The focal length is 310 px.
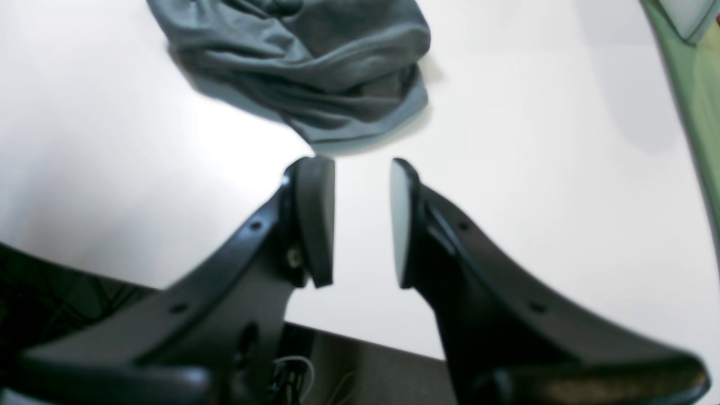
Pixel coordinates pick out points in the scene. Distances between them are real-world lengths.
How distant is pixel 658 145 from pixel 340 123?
1.108 feet

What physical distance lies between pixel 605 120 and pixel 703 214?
0.126m

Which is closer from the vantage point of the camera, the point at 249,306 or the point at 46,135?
the point at 249,306

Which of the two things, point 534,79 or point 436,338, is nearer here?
point 436,338

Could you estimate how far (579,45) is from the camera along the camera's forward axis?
1.261 feet

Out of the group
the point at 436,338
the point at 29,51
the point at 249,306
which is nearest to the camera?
the point at 249,306

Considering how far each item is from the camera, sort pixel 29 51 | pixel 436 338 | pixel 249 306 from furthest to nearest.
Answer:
pixel 29 51, pixel 436 338, pixel 249 306

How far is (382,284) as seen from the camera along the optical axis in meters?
0.232

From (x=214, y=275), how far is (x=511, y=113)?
33.9 cm

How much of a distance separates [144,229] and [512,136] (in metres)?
0.339

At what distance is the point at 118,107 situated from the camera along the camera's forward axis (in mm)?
286

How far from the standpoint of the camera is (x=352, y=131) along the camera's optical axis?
0.287m

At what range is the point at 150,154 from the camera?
0.874ft

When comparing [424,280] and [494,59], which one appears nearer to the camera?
[424,280]

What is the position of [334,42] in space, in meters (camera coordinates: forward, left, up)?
(0.295, 0.025, 0.154)

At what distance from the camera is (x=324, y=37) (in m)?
0.293

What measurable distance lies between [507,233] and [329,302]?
0.517 feet

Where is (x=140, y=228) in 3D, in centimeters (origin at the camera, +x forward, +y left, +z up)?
(23.6, 17.0, -2.0)

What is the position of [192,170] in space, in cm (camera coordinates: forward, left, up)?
(26.3, 14.4, 2.8)

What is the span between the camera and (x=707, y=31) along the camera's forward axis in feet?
1.321

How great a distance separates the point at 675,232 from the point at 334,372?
0.822 m

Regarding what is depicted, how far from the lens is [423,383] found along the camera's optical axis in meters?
0.878

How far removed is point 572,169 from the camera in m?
0.298
